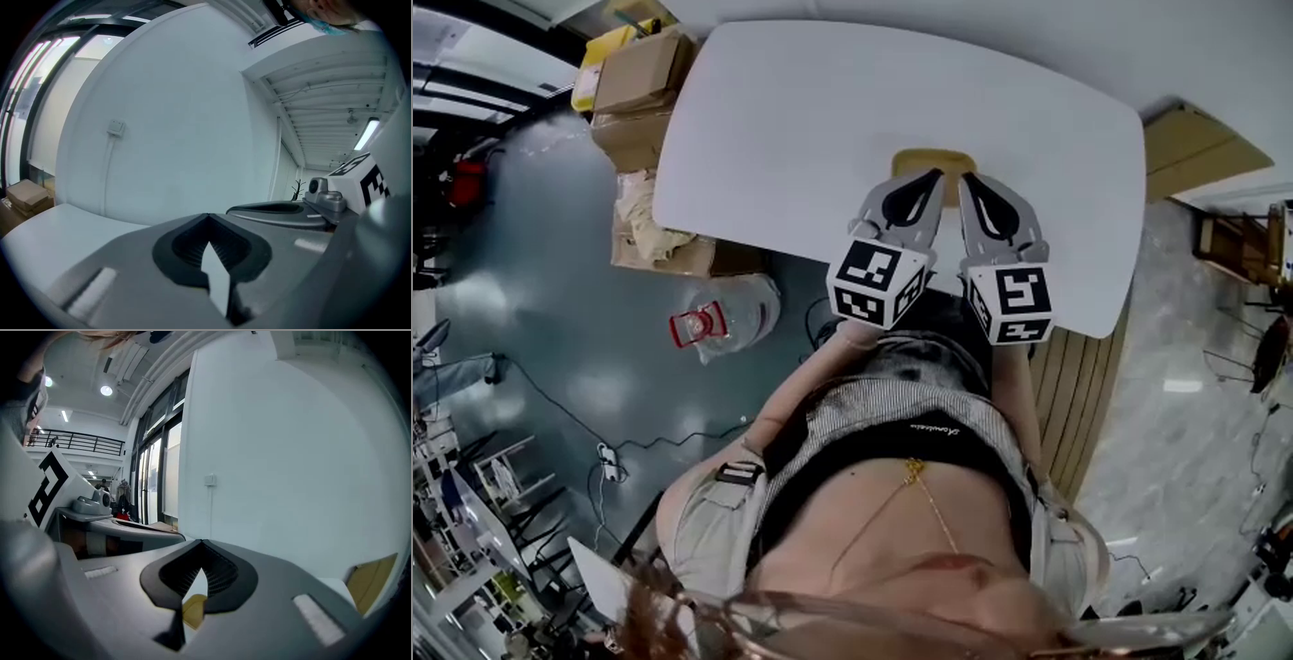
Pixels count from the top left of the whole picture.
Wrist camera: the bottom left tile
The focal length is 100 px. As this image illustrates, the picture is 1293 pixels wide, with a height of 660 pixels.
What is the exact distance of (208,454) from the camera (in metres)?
0.733

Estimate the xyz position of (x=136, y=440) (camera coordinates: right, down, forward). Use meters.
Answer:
(-2.790, -2.086, 3.202)

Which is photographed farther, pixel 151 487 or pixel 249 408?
pixel 151 487

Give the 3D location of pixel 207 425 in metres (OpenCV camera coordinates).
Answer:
(0.018, -0.580, 0.740)

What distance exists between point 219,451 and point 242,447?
0.171 metres

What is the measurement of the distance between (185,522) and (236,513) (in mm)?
486

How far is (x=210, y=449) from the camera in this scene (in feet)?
2.375

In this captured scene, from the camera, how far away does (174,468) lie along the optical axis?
155.9 cm

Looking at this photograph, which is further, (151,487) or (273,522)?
(151,487)

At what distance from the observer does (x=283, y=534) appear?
42.5 centimetres

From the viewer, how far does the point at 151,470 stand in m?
2.073

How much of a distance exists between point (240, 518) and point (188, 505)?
0.454m

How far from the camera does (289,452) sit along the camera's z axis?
0.413 metres

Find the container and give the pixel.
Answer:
(192, 611)

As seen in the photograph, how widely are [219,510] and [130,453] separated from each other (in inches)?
174.81

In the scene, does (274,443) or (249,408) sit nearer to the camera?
(274,443)

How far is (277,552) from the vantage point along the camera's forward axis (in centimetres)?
43.0

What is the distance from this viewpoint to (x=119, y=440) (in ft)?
10.756
